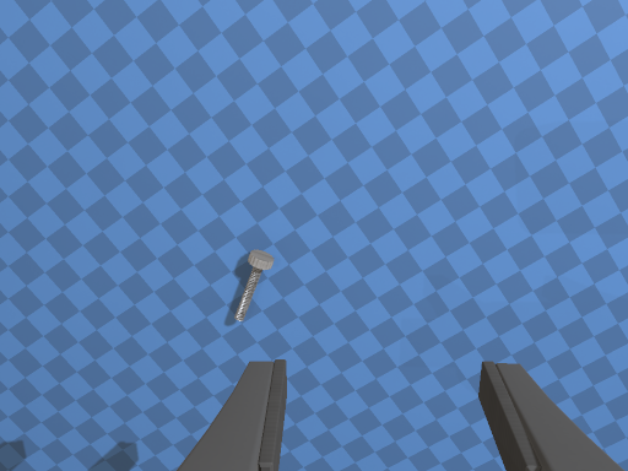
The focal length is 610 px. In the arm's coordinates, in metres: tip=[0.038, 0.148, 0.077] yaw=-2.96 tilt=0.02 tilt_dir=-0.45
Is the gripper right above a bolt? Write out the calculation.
Bolt: pixel (259, 265)
Where the gripper would land: (361, 196)
Error right in the image ≈ -0.038 m
Error up in the image ≈ -0.025 m
Image right, in the arm's axes = (cos(yaw), sin(yaw)) = (cos(-2.96), sin(-2.96)) = (-0.984, -0.181)
Image up, in the arm's axes = (-sin(yaw), cos(yaw)) = (0.181, -0.984)
Move = error right * image right + error up * image up = -0.038 * (-0.984, -0.181) + (-0.025) * (0.181, -0.984) = (0.033, 0.031) m
Goal = tip + move = (0.038, 0.148) + (0.033, 0.031) = (0.071, 0.179) m
Length of the move = sqrt(0.033^2 + 0.031^2) = 0.045 m
Lined up (within 0.02 m)? 0.045 >= 0.02, so no
